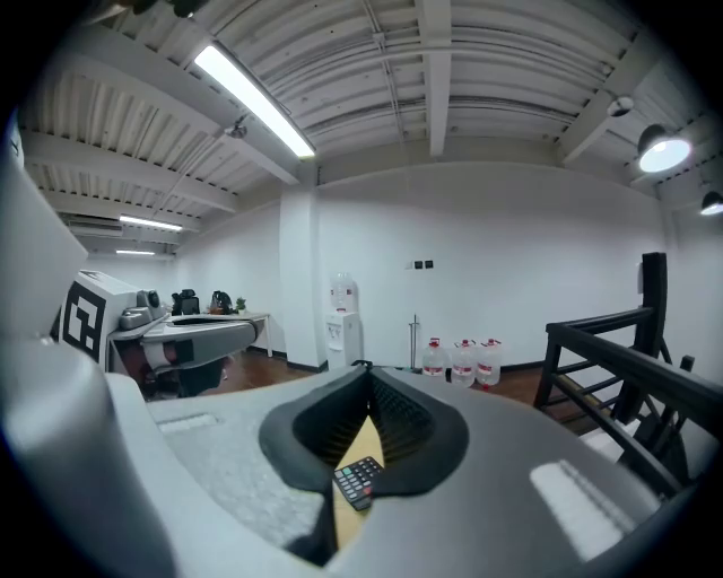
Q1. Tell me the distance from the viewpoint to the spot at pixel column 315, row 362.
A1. 197.6cm

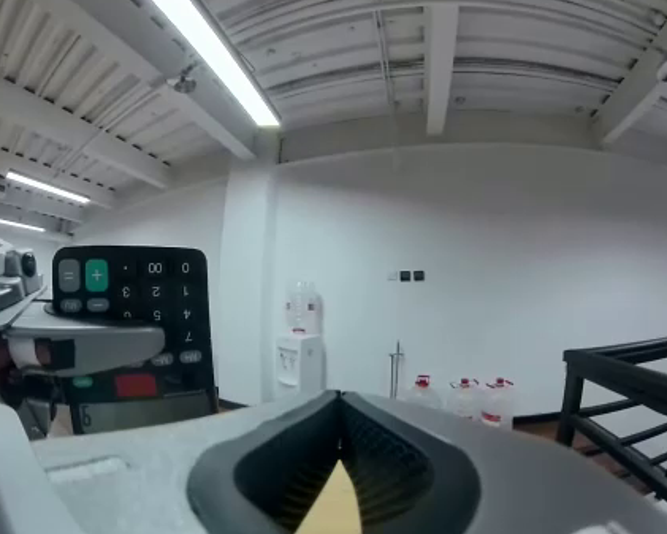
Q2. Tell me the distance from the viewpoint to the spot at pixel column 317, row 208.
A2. 216.8cm

